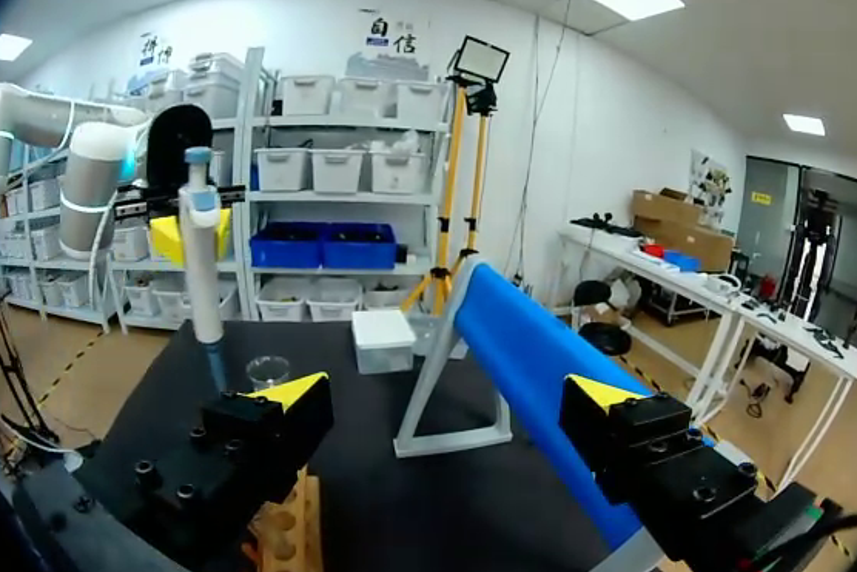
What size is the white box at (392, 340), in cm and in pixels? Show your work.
True span ≈ 10.7 cm
Edge pixels: (354, 343), (416, 339)
Span in pixels = √((416 − 354)² + (343 − 339)²) = 62 px
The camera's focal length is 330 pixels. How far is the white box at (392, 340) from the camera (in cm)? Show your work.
Distance from the camera = focal length × true span / span in pixels = 330 × 10.7 / 62 = 57.0 cm
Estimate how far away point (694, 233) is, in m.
2.320
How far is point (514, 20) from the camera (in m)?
2.109
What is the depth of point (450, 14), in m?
1.975
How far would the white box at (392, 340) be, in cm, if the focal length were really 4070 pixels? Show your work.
Distance from the camera = focal length × true span / span in pixels = 4070 × 10.7 / 62 = 702.4 cm
